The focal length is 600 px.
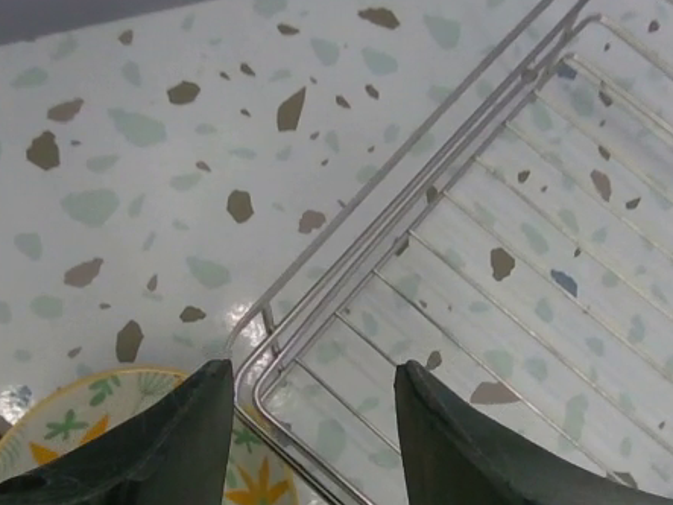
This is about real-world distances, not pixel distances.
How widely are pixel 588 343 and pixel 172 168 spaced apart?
247mm

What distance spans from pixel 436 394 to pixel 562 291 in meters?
0.247

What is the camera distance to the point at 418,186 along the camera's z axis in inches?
13.66

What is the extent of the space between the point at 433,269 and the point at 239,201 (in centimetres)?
11.2

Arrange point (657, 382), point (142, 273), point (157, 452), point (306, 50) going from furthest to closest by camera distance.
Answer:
point (306, 50), point (657, 382), point (142, 273), point (157, 452)

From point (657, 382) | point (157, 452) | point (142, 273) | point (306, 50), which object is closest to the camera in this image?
point (157, 452)

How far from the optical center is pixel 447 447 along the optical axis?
91 millimetres

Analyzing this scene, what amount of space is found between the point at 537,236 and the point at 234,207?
0.173 meters

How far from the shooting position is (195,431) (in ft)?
0.338

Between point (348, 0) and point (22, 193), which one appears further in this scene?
point (348, 0)

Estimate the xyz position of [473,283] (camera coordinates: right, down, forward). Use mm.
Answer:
(74, 17, 329)

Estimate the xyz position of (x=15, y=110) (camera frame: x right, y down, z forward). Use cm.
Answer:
(-17.3, -7.6, 32.1)

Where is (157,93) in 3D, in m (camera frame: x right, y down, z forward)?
(-0.101, -0.089, 0.340)

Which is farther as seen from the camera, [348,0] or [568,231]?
[348,0]

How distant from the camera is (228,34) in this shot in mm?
362

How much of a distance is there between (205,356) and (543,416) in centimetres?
17.7

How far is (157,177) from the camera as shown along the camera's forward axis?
321mm

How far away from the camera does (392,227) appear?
33.4 centimetres

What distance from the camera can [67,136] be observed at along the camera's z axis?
321mm

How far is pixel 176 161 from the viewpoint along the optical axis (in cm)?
32.7

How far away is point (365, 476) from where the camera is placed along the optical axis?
0.284 meters

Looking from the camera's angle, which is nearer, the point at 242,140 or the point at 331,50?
the point at 242,140

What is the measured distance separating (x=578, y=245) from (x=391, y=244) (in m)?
0.111
